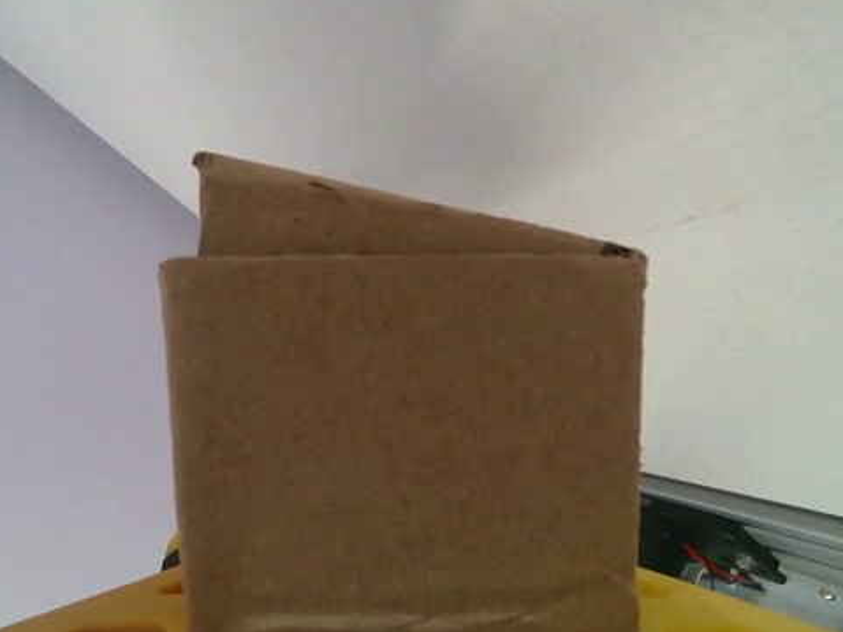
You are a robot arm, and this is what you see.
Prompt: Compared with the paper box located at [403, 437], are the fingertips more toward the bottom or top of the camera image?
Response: bottom

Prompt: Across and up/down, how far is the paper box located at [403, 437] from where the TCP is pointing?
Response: left 0.002 m and up 0.037 m

